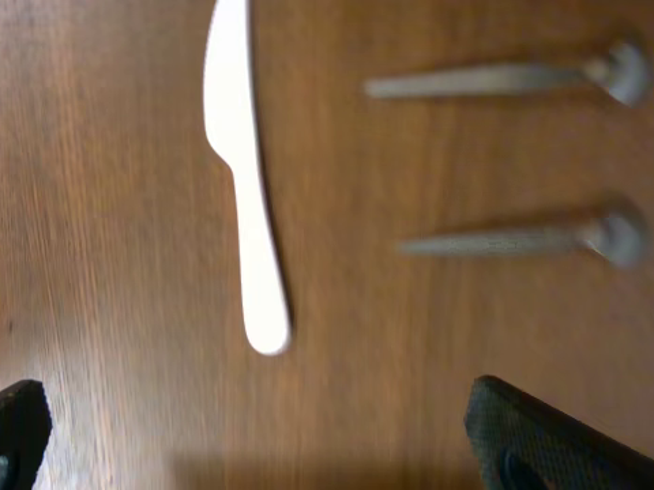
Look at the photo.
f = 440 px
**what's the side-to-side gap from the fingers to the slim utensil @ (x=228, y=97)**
1.5 centimetres to the left, approximately.

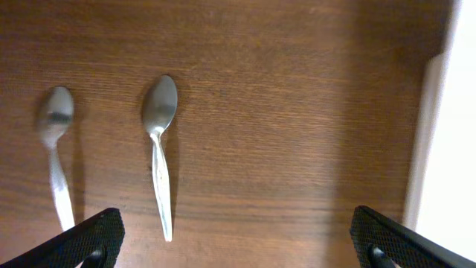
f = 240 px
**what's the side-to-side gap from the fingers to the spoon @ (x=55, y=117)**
14.2 centimetres to the left, approximately.

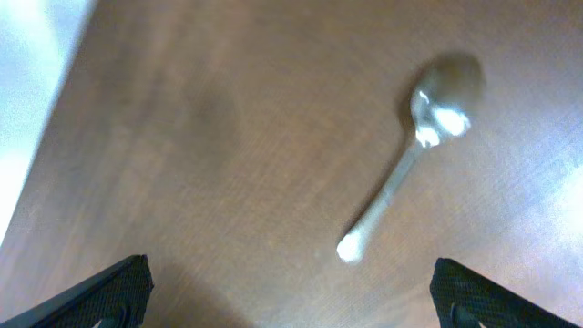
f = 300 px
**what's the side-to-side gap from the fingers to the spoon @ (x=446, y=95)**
11.7 centimetres to the right, approximately.

